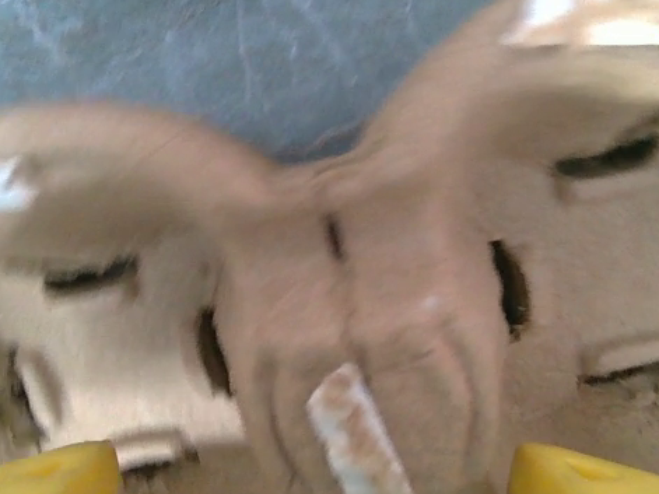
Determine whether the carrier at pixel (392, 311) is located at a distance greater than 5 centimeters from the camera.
yes
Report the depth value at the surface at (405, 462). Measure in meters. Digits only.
0.080
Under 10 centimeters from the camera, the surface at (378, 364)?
yes
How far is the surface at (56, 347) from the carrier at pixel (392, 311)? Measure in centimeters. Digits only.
6.7
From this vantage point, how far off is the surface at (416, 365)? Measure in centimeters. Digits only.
7.7
